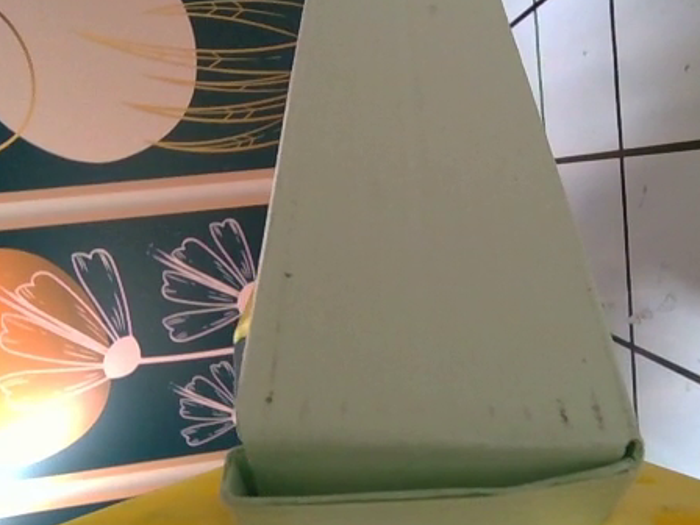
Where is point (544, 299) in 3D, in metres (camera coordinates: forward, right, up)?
(0.070, 0.023, -0.004)

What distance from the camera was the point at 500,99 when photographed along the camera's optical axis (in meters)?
0.10

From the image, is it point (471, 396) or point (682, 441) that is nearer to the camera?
point (471, 396)

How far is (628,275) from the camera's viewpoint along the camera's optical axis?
0.30 m

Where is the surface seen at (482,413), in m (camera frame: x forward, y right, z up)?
(0.060, 0.013, -0.015)

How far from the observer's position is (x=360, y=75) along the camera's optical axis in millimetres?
104

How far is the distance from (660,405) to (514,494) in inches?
10.64

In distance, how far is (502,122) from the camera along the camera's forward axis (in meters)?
0.09

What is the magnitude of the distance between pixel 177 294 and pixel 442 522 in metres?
0.74

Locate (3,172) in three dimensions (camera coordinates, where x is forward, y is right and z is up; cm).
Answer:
(74.3, -39.6, 10.4)

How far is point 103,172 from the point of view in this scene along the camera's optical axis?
75.1 centimetres

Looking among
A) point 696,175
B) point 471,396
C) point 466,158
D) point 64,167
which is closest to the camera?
point 471,396

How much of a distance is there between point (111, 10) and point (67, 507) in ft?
1.97

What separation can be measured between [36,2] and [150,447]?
540 mm

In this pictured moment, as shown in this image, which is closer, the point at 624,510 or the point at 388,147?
the point at 624,510

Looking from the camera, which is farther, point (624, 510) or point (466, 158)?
point (466, 158)

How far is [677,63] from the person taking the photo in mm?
243

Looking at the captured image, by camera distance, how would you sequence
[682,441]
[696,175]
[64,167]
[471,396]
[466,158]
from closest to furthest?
[471,396]
[466,158]
[696,175]
[682,441]
[64,167]

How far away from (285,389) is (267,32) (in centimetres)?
74.5

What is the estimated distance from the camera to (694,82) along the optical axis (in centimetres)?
23.3

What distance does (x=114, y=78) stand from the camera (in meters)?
0.74

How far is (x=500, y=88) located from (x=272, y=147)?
0.68 metres

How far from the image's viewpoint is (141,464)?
795 millimetres
